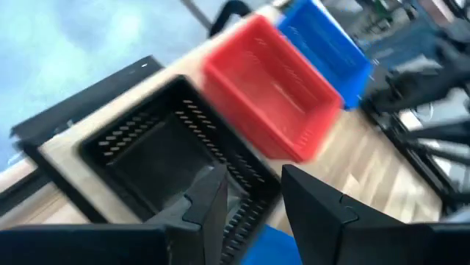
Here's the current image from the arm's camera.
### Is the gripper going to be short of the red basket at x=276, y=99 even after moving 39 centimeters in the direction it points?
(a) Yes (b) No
(b)

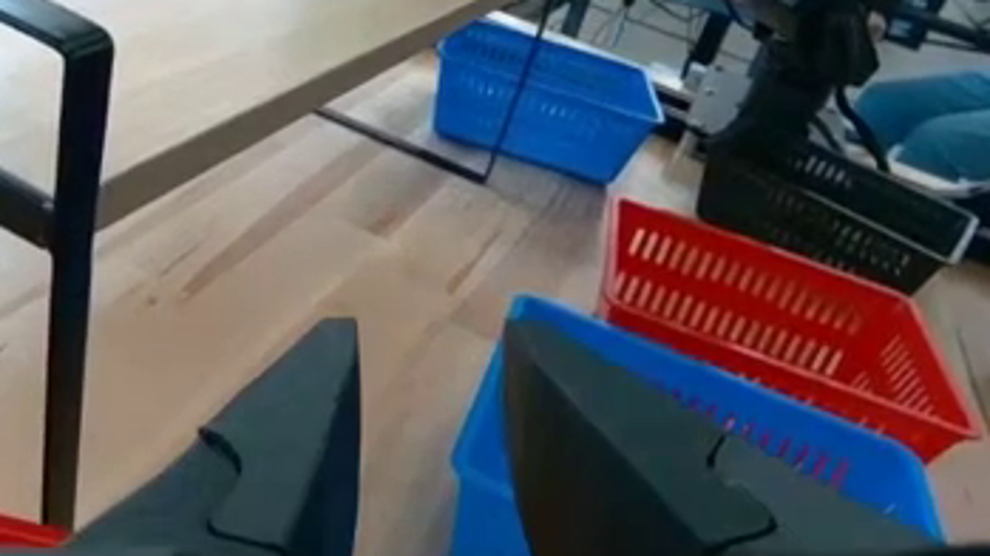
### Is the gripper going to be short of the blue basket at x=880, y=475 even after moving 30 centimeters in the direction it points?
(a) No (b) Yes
(a)

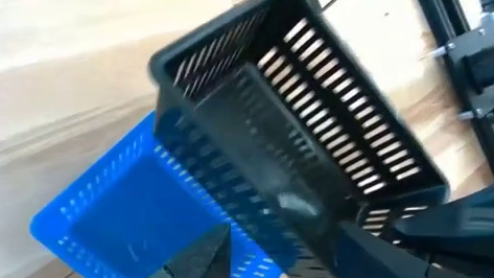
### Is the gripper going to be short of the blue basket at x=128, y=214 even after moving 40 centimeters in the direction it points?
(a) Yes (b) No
(b)

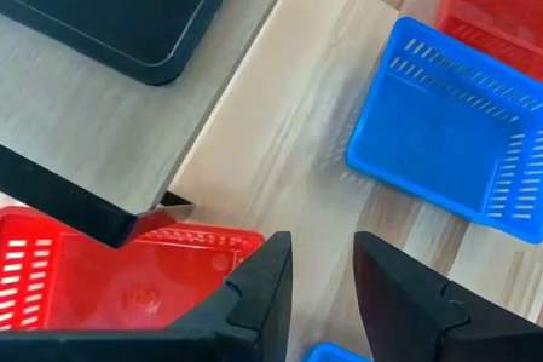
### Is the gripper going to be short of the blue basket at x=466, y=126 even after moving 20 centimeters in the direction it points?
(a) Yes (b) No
(a)

